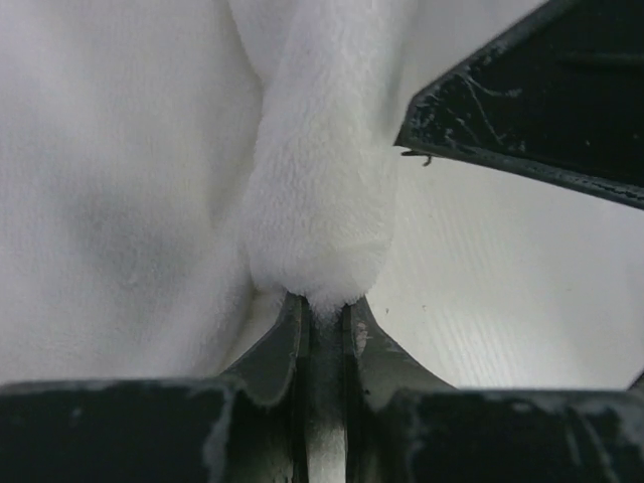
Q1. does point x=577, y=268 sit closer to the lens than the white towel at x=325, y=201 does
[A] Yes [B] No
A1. B

